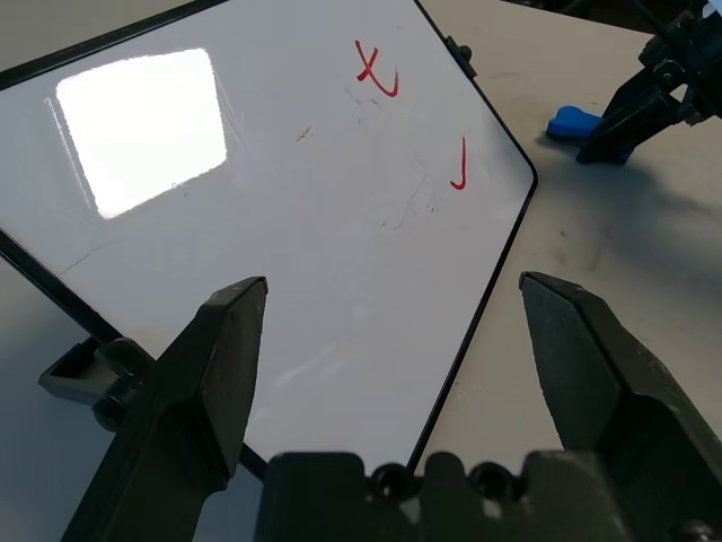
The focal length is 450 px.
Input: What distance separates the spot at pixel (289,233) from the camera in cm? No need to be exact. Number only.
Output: 19
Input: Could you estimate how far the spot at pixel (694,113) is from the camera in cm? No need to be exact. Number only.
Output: 31
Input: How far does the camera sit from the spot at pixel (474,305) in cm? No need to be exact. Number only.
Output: 25
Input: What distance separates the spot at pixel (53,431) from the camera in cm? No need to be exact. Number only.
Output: 18
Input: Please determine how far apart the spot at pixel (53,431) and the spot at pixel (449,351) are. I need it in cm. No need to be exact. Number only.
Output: 18
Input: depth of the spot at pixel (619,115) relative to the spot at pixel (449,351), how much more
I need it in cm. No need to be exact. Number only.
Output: 12
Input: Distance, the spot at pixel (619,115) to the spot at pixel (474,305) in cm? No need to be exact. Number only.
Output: 22
